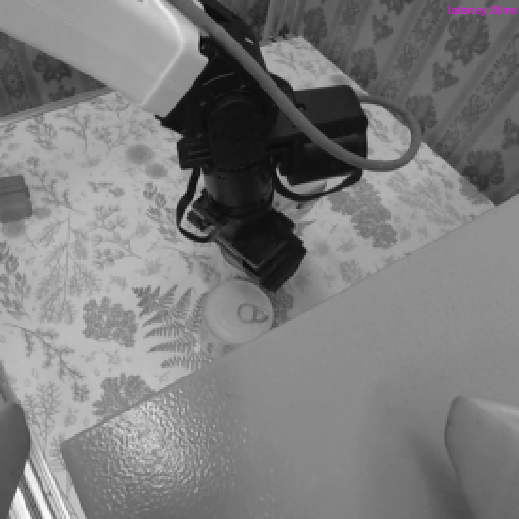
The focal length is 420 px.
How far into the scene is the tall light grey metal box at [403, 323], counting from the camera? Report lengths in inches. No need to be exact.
5 inches
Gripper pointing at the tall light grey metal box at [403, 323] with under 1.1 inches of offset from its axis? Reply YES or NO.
NO
